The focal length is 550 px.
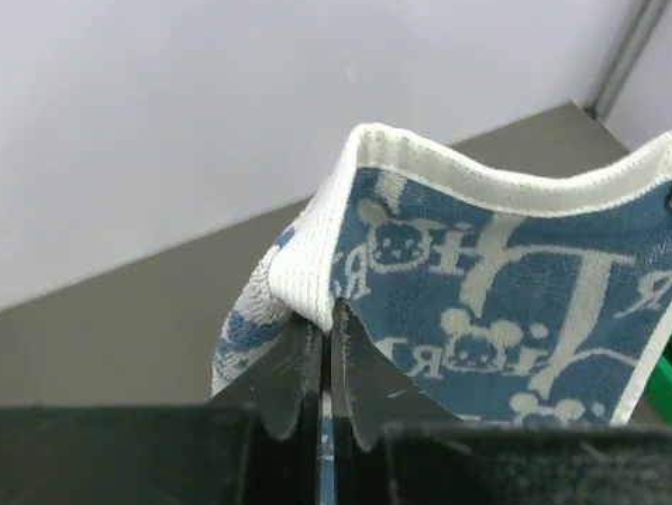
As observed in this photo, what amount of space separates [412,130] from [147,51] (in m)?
0.35

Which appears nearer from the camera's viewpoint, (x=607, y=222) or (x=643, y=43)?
(x=607, y=222)

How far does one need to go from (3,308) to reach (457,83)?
0.58 metres

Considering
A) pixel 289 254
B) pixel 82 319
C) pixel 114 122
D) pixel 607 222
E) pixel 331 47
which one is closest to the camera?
pixel 289 254

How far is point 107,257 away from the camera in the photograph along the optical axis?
1.979ft

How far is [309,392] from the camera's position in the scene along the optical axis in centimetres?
8.5

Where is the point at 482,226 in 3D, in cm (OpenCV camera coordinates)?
(4.8, -0.9, 18.3)

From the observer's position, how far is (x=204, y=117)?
0.53 metres

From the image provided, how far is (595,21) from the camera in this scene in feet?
2.31

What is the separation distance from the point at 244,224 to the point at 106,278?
0.17 meters

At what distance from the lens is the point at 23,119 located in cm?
43.9

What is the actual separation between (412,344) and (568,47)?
2.117 feet

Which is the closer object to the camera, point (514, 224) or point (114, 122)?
point (514, 224)

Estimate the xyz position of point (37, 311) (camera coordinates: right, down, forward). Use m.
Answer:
(-0.321, 0.063, 0.582)

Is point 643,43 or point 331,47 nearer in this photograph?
point 331,47

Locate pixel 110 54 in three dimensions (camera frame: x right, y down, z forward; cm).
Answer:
(-18.1, -15.9, 43.3)

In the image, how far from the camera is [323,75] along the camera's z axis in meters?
0.56

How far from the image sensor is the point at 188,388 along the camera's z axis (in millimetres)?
540

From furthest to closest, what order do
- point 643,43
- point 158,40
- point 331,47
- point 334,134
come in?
point 643,43 > point 334,134 > point 331,47 > point 158,40

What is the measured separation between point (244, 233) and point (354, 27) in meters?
0.26

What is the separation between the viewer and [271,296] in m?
0.12

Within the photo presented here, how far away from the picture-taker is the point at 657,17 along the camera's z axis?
70.6cm

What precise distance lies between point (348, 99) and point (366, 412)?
556mm
